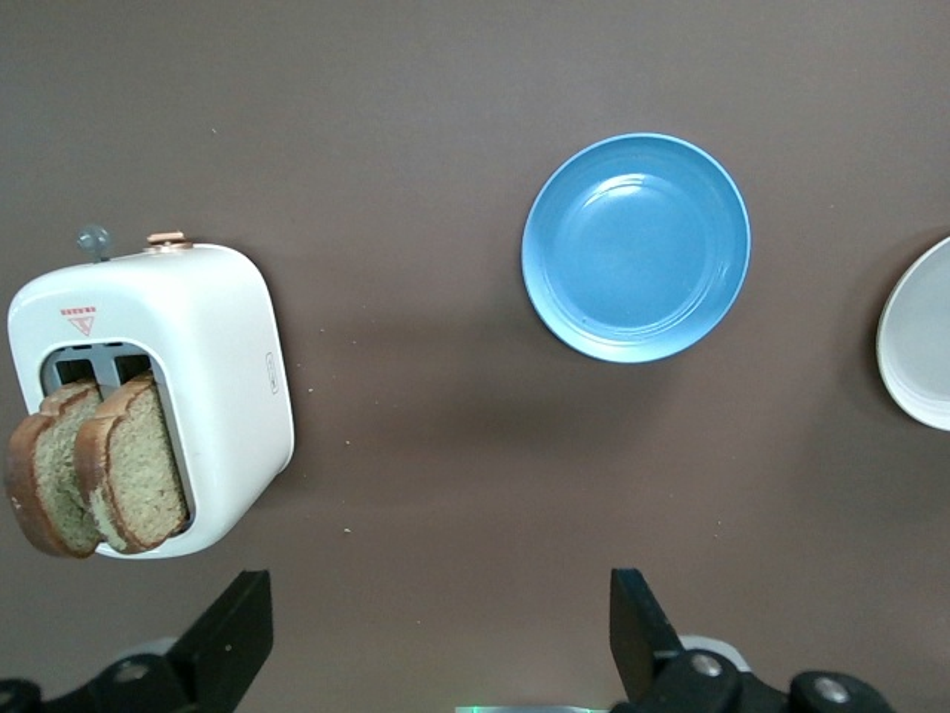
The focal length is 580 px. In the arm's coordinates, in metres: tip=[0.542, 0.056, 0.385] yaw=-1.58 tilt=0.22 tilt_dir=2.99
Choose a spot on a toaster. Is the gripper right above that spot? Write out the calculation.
Toaster: at (183, 311)
Where the gripper would land: (481, 304)
Offset right in the image: about -0.201 m
Offset up in the image: about 0.029 m
Image right, in the arm's axes = (cos(yaw), sin(yaw)) = (cos(-1.58), sin(-1.58)) = (-0.009, -1.000)
Image up, in the arm's axes = (-sin(yaw), cos(yaw)) = (1.000, -0.009)
Move = offset right * image right + offset up * image up = -0.201 * (-0.009, -1.000) + 0.029 * (1.000, -0.009) = (0.031, 0.201) m
Goal = tip + move = (0.542, 0.056) + (0.031, 0.201) = (0.573, 0.257) m
Length of the move = sqrt(0.031^2 + 0.201^2) = 0.203 m
Lined up (within 0.02 m)? 0.203 >= 0.02, so no
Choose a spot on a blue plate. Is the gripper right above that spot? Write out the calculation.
Blue plate: at (639, 236)
Where the gripper would land: (481, 304)
Offset right in the image: about 0.143 m
Offset up in the image: about 0.059 m
Image right, in the arm's axes = (cos(yaw), sin(yaw)) = (cos(-1.58), sin(-1.58)) = (-0.009, -1.000)
Image up, in the arm's axes = (-sin(yaw), cos(yaw)) = (1.000, -0.009)
Move = offset right * image right + offset up * image up = 0.143 * (-0.009, -1.000) + 0.059 * (1.000, -0.009) = (0.058, -0.144) m
Goal = tip + move = (0.542, 0.056) + (0.058, -0.144) = (0.600, -0.088) m
Length of the move = sqrt(0.058^2 + (-0.144)^2) = 0.155 m
Lined up (within 0.02 m)? 0.155 >= 0.02, so no
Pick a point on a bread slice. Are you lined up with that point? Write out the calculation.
Bread slice: at (54, 519)
Where the gripper would land: (481, 304)
Offset right in the image: about -0.265 m
Offset up in the image: about -0.086 m
Image right, in the arm's axes = (cos(yaw), sin(yaw)) = (cos(-1.58), sin(-1.58)) = (-0.009, -1.000)
Image up, in the arm's axes = (-sin(yaw), cos(yaw)) = (1.000, -0.009)
Move = offset right * image right + offset up * image up = -0.265 * (-0.009, -1.000) + (-0.086) * (1.000, -0.009) = (-0.084, 0.266) m
Goal = tip + move = (0.542, 0.056) + (-0.084, 0.266) = (0.458, 0.322) m
Length of the move = sqrt((-0.084)^2 + 0.266^2) = 0.279 m
Lined up (within 0.02 m)? 0.279 >= 0.02, so no
